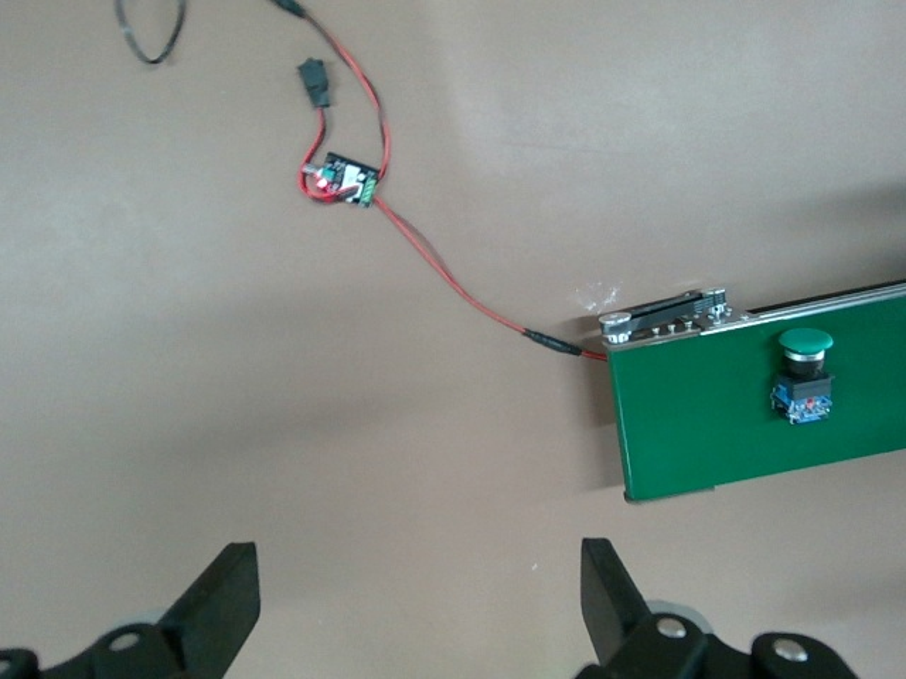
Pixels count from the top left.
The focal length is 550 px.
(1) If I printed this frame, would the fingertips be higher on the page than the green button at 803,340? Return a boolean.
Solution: false
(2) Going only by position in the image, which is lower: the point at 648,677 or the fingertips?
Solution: the point at 648,677
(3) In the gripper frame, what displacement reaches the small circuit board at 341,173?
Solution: left by 9.3 cm; up by 18.7 cm; forward by 34.1 cm
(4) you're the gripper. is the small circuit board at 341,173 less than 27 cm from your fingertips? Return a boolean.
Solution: false
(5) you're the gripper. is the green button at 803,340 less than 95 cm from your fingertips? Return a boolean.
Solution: true
